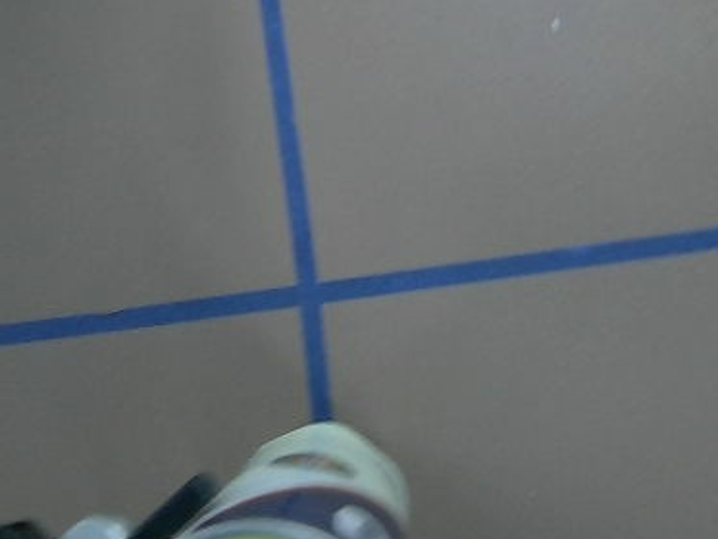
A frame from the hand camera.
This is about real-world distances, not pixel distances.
the spot at pixel (680, 326) → the spot at pixel (682, 54) length:
12.6 cm.
the spot at pixel (682, 54) observed depth:
41.8 cm.
the spot at pixel (382, 420) distance to camera:
41.3 cm.
the spot at pixel (20, 0) z-depth:
42.8 cm.
depth at the spot at pixel (697, 293):
41.2 cm.
the spot at pixel (332, 374) camera depth:
41.4 cm.
distance camera to the spot at pixel (476, 341):
41.3 cm.
